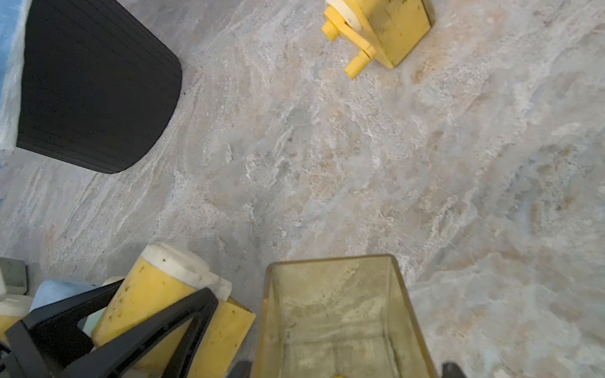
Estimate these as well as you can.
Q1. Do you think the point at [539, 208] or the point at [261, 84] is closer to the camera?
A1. The point at [539, 208]

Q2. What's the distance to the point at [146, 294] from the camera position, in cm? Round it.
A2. 24 centimetres

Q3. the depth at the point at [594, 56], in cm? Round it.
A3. 22 centimetres

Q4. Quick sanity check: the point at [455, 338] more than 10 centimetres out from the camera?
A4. Yes

